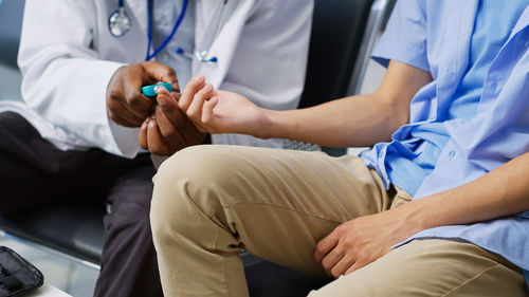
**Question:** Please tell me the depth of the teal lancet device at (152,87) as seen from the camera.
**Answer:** 118.3 centimeters.

